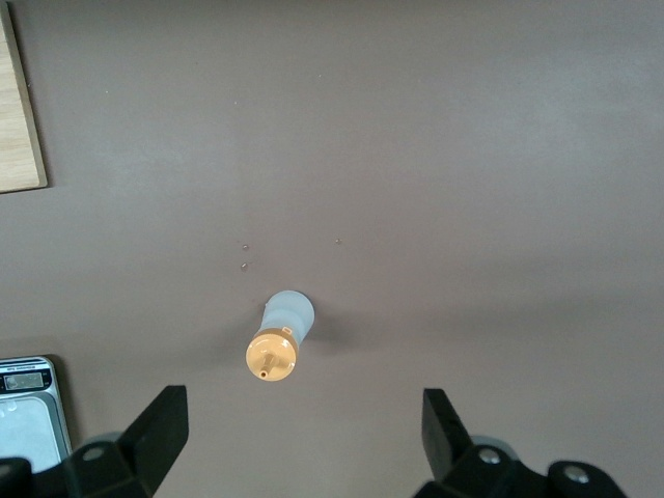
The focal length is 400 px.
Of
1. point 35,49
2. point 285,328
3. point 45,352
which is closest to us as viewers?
point 285,328

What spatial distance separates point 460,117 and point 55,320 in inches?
25.41

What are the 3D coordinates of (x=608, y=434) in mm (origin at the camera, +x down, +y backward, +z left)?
(275, -595, -410)

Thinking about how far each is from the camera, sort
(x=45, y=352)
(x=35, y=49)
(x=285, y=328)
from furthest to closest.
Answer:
1. (x=45, y=352)
2. (x=35, y=49)
3. (x=285, y=328)

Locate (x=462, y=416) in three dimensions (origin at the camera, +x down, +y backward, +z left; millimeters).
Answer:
(248, -596, -190)

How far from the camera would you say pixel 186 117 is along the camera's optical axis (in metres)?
0.541

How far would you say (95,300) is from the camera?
58.1 cm

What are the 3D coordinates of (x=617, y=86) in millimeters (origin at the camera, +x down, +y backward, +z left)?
(-217, -525, -374)

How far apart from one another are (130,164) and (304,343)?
351 millimetres

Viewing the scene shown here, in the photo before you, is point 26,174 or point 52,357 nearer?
point 26,174

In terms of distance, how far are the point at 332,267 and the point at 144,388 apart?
13.33 inches

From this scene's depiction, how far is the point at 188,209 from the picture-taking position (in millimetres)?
559

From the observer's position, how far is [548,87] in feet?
1.727

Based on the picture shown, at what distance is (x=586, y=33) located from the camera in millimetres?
516

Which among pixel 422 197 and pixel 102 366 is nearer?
pixel 422 197

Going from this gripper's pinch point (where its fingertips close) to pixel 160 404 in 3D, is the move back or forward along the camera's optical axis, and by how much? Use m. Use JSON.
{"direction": "back", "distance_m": 0.031}

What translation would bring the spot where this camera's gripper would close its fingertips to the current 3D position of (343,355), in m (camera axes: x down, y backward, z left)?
(0.093, -0.422, -0.024)

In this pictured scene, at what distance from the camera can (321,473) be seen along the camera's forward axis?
2.015 ft

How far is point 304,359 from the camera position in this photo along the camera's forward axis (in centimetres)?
58.8

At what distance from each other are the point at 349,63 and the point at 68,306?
0.527 m

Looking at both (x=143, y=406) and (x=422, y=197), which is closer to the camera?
(x=422, y=197)

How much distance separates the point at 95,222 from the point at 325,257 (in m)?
0.328

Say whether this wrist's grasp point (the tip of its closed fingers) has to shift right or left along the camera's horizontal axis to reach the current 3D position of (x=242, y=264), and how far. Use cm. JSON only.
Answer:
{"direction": "left", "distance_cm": 12.0}

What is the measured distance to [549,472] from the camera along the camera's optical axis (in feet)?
0.328

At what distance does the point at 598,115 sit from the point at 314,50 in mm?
386

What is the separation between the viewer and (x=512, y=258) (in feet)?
1.838

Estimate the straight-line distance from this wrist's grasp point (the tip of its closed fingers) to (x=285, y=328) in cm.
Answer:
28.0
